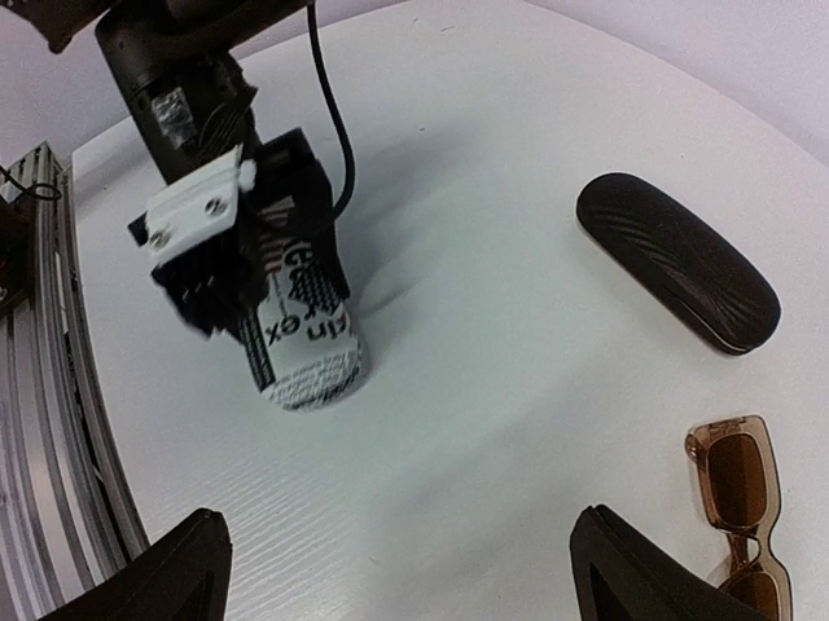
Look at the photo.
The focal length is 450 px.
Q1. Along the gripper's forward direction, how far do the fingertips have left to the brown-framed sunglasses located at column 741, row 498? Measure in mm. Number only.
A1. 46

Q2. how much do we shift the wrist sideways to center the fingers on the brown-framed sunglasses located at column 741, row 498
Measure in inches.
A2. right: 6.8

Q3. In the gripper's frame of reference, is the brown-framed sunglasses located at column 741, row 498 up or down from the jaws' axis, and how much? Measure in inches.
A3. down: 2.8

